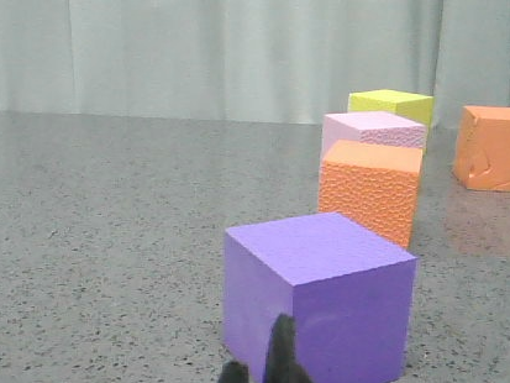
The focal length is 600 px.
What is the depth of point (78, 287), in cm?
33.4
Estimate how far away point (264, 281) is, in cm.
23.6
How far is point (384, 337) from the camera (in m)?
0.253
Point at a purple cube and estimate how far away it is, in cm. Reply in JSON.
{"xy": [320, 268], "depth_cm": 23.2}
